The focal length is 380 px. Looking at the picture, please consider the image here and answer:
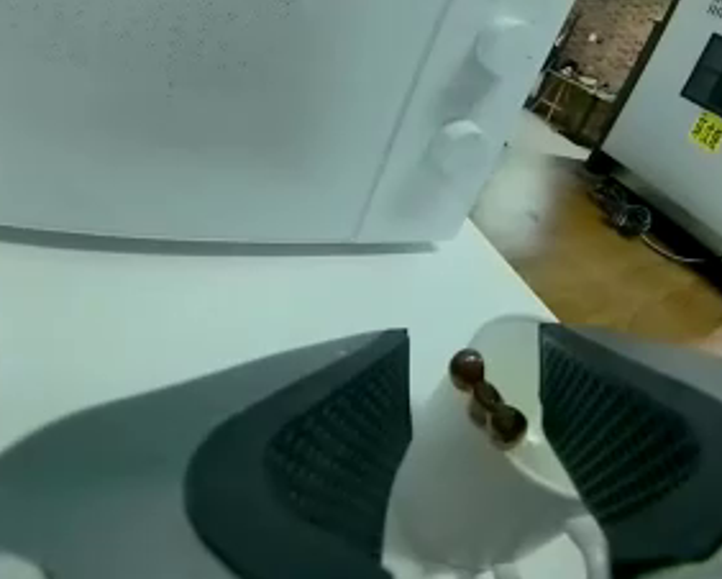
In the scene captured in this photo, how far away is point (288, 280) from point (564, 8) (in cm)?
26.5

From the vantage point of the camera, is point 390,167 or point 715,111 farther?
point 715,111

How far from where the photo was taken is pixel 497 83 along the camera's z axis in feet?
0.707

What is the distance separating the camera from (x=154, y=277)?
23.4 cm

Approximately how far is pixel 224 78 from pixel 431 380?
20.6 centimetres

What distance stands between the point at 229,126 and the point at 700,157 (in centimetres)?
70.7

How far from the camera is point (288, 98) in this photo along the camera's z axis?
188mm

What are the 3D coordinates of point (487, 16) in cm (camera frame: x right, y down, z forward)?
(6.9, -15.7, 17.8)

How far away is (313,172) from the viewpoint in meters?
0.230

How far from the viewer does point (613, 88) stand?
3.274 m

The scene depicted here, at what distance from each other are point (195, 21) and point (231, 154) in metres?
0.074

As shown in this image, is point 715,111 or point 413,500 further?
point 715,111

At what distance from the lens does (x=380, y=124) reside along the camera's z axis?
0.217 meters

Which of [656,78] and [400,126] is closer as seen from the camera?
[400,126]

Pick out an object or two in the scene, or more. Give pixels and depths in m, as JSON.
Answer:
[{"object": "cup", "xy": [467, 503], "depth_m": 0.138}]

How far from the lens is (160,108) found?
0.174 meters

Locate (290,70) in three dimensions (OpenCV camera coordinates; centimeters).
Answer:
(-4.0, -10.6, 17.7)

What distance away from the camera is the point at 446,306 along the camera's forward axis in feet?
0.971
